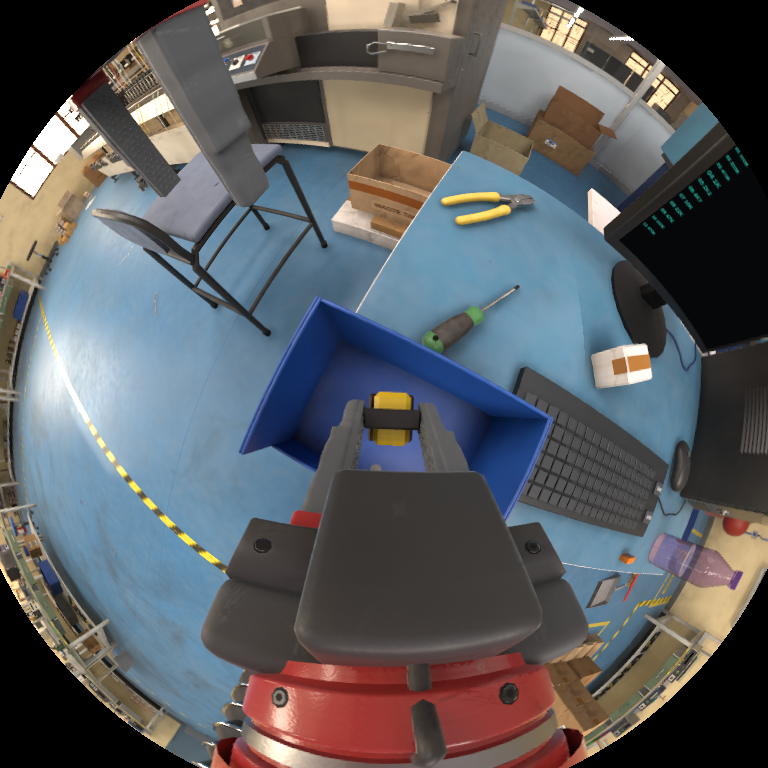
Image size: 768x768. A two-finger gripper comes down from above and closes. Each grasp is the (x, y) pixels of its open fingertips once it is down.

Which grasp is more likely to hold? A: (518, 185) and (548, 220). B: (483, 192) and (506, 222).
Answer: B

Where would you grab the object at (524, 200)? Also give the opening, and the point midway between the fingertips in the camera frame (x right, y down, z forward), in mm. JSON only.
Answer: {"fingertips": [[481, 189], [509, 226]], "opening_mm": 84, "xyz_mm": [172, -274, 306]}

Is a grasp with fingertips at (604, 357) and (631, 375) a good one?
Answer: No

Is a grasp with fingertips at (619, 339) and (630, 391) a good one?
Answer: Yes

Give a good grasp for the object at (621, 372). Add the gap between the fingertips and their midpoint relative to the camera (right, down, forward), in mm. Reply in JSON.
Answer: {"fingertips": [[619, 341], [627, 391]], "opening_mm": 71, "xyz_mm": [334, -25, 246]}

